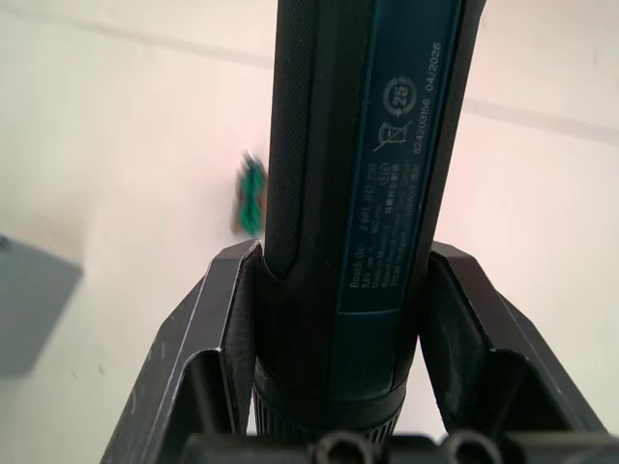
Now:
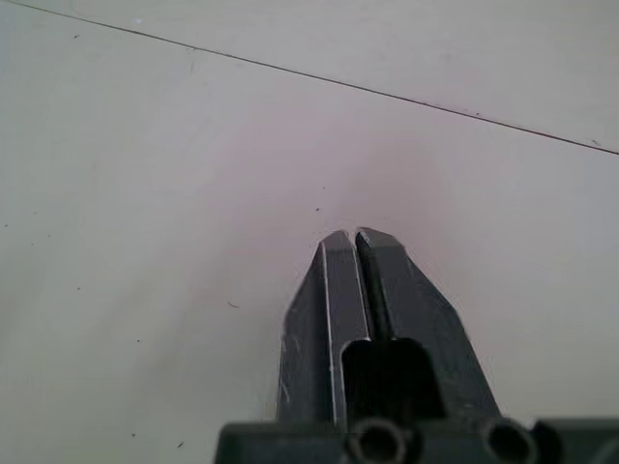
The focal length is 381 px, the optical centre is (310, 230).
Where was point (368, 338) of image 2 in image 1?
on the gripper
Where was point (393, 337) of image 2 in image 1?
on the gripper
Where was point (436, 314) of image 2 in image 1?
on the gripper
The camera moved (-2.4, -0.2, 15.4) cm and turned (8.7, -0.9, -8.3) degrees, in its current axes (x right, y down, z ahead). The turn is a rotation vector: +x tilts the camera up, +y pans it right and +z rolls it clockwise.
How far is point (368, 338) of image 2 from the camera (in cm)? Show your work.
Match in image 1: it moves with the camera, so can't triangulate
Depth ≈ 6.2 cm
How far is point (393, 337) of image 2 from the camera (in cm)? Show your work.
Match in image 1: it moves with the camera, so can't triangulate
Depth ≈ 6.0 cm
